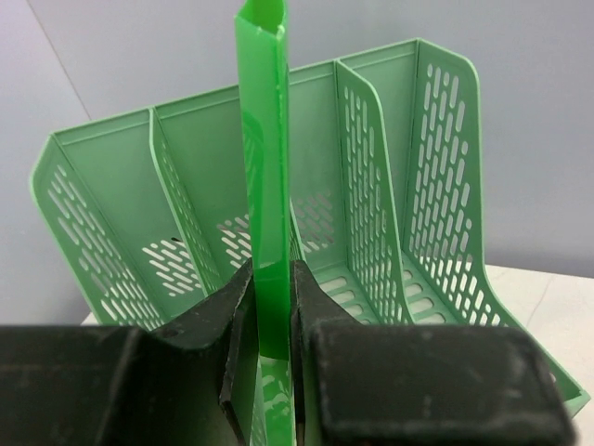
The real-world distance between the point at column 368, row 216 and the thin green folder at column 264, row 167 is approximately 0.28 m.
From the camera's viewpoint, the closer of the point at column 573, row 91 and the thin green folder at column 264, row 167 is the thin green folder at column 264, row 167.
Between the green file rack at column 390, row 195 and the point at column 16, row 50, the one that lies farther from the camera is the point at column 16, row 50.
distance from the green file rack at column 390, row 195 to the point at column 16, row 50 is roughly 0.44 m
